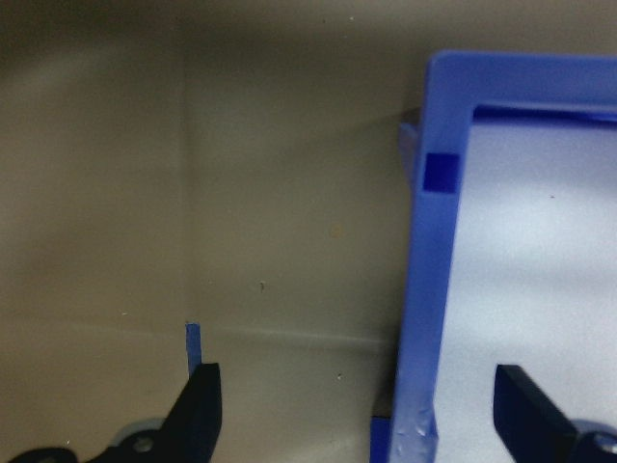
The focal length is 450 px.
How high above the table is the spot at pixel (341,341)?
around 0.000 metres
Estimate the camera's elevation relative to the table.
around 0.252 metres
